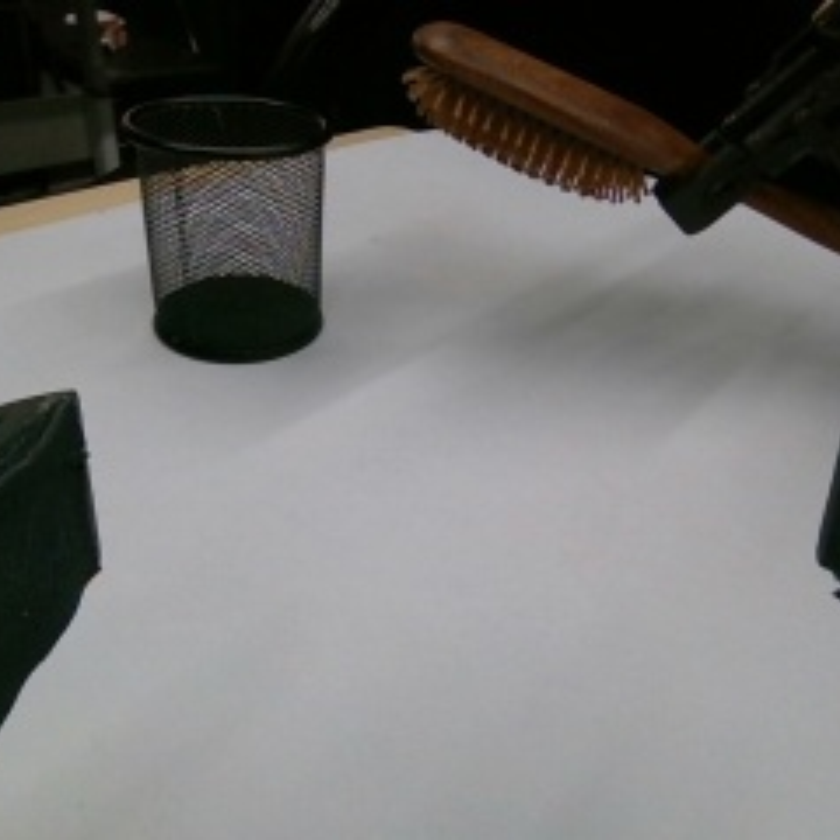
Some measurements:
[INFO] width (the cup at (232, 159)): 74 millimetres
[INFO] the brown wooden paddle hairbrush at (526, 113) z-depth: 327 millimetres
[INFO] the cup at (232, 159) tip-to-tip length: 128 millimetres
